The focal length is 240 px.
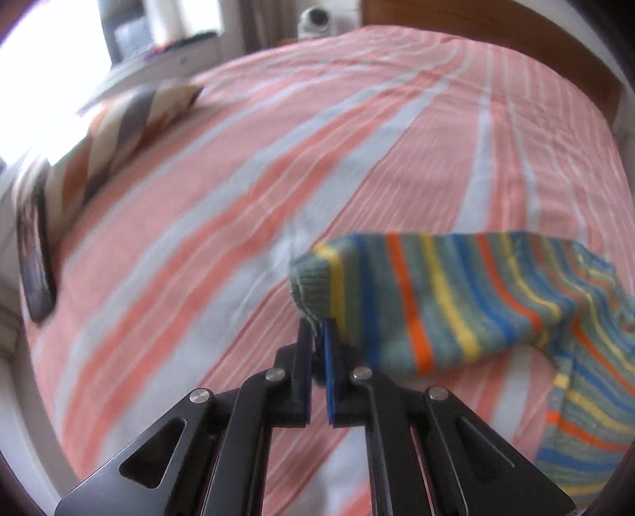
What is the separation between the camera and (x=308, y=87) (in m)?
0.309

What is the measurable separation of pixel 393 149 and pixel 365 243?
4.94 inches

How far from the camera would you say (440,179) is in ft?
0.611

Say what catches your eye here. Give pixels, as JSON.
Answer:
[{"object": "striped pillow", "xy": [119, 135]}]

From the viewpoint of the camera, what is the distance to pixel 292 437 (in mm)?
99

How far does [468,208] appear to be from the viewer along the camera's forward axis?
0.556ft

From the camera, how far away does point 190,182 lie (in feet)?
0.639

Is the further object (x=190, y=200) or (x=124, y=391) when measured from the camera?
(x=190, y=200)

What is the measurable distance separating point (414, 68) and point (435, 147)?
439 mm

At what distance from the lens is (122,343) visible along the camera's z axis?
0.119m

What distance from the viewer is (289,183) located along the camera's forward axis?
0.606 feet

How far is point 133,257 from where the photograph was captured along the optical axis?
15.4cm

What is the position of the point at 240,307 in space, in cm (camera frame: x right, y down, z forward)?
(-4.3, 2.5, 13.5)

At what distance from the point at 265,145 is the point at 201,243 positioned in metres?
0.121

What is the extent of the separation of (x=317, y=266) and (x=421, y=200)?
105mm

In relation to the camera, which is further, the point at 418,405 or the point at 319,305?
the point at 319,305

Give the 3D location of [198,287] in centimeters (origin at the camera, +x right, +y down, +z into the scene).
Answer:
(-7.3, 1.5, 14.1)

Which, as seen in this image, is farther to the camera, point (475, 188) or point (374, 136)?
point (374, 136)
